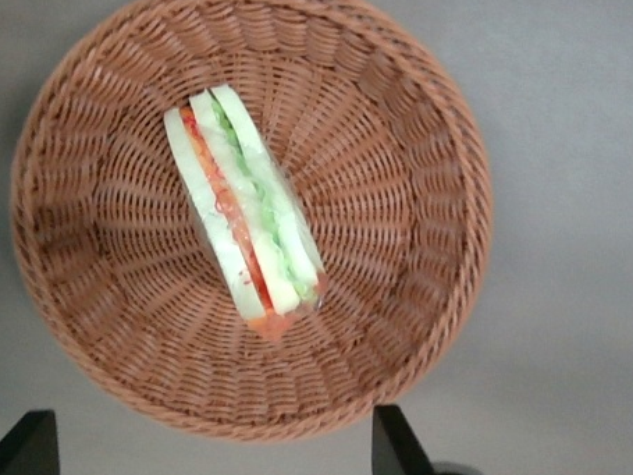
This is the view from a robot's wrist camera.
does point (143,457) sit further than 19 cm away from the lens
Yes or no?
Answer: Yes.
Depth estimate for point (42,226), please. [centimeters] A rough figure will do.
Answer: 33
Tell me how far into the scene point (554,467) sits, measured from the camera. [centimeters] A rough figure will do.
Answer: 45
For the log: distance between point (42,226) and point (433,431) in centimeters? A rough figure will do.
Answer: 33
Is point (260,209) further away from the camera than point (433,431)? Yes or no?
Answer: No.
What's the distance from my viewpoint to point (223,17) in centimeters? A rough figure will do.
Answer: 30
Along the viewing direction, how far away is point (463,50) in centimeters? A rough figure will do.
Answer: 36
